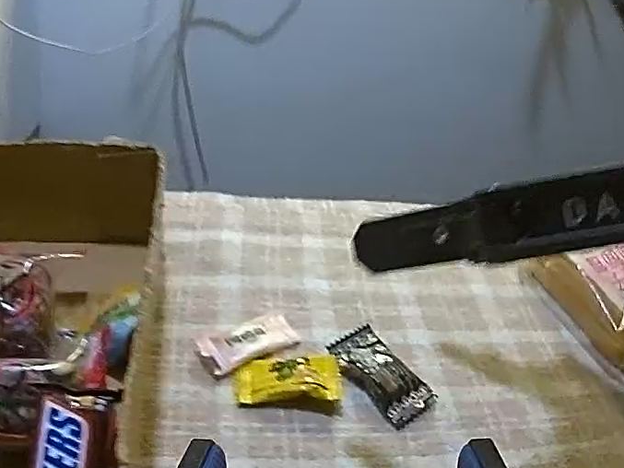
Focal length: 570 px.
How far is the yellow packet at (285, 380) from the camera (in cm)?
25.6
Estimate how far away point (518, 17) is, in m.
0.678
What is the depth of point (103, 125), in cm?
70.0
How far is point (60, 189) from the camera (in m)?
0.284
